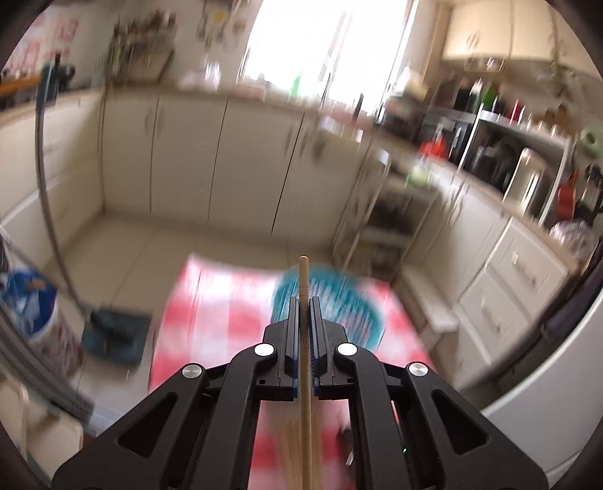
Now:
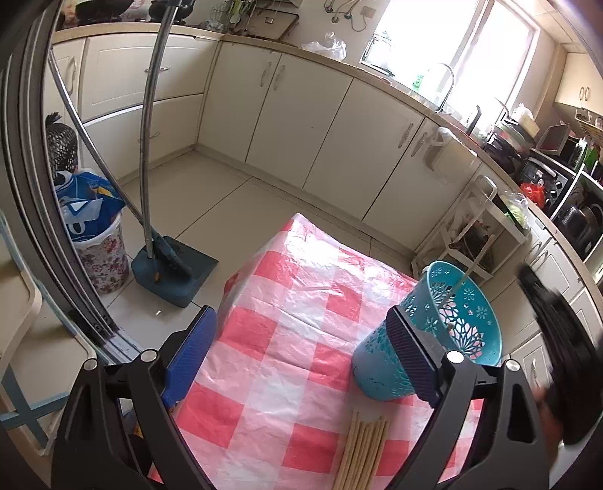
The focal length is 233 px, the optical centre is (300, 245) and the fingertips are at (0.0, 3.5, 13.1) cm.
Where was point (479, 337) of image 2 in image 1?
[365, 321]
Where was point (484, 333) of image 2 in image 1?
[368, 316]
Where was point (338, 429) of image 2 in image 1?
[270, 433]
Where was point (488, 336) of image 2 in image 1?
[374, 317]
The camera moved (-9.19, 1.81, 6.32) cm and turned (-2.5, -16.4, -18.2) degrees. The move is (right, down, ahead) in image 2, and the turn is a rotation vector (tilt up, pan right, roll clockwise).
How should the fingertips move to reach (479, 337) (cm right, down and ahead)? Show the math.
Match in image 1: (365, 321)
Lens distortion: too large to triangulate
Estimated depth ≈ 20.2 cm
Right of the camera ≈ 21.8 cm
Down from the camera ≈ 11.1 cm
Offset = (right, down, depth) - fingertips = (21.8, 11.1, 20.2) - (0.0, 3.5, 13.1) = (21.8, 7.6, 7.1) cm
Between the fingers? no
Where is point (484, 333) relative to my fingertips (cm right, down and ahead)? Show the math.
Match in image 1: (368, 316)
Lens distortion: too large to triangulate
Estimated depth ≈ 19.8 cm
Right of the camera ≈ 22.0 cm
Down from the camera ≈ 10.5 cm
Offset = (right, down, depth) - fingertips = (22.0, 10.5, 19.8) - (0.0, 3.5, 13.1) = (22.0, 7.0, 6.7) cm
Between the fingers? no
